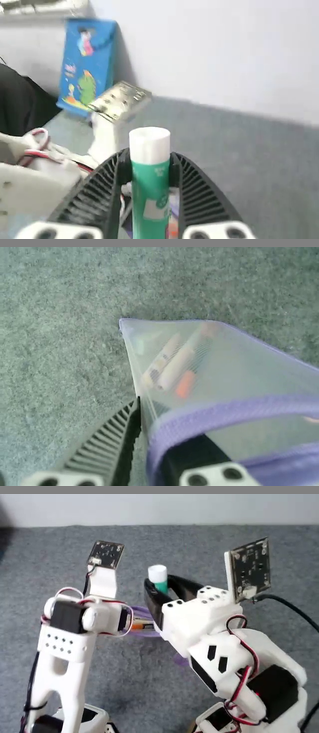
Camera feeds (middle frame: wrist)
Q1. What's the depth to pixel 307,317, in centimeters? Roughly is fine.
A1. 29cm

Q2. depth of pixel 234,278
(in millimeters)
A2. 290mm

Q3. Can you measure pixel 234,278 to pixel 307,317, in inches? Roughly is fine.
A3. 4in

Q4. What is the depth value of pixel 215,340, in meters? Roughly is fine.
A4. 0.25m

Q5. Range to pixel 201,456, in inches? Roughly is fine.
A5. 3in

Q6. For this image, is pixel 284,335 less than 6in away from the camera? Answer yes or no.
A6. No

